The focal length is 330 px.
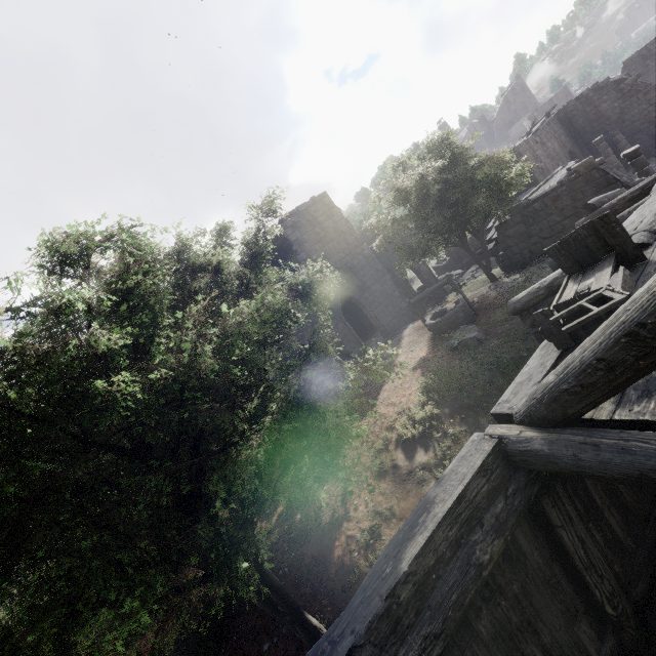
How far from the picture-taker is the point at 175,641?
7.79 meters

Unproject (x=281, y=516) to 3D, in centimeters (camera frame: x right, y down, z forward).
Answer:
(-130, 525, 916)

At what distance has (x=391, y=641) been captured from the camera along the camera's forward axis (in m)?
2.67

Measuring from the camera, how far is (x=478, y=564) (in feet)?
10.0

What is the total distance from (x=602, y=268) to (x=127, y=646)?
14.0 metres

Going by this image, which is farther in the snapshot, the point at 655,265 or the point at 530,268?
the point at 530,268

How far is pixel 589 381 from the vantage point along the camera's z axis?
2582 mm

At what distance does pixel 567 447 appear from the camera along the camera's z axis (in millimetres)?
2910

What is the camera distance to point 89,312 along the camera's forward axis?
411cm

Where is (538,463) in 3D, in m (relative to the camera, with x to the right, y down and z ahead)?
(2.05, 1.32, 3.19)

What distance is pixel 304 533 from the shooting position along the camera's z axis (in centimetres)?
801

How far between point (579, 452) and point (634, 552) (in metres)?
3.19

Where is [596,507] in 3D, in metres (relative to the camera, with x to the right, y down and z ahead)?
(3.47, 2.33, 4.24)

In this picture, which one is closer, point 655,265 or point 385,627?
point 385,627

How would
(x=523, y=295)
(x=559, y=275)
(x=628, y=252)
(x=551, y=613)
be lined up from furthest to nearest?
(x=523, y=295), (x=559, y=275), (x=628, y=252), (x=551, y=613)

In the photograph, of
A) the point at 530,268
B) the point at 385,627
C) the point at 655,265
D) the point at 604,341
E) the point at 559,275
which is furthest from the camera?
the point at 530,268

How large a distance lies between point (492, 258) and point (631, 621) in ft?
82.2

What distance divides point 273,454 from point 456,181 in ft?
45.1

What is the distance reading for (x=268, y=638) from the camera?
6.44 metres

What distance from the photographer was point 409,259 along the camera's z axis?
16.3 meters

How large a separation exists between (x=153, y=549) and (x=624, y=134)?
36.9m

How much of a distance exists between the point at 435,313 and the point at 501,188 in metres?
6.30

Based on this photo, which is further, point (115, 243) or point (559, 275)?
point (559, 275)
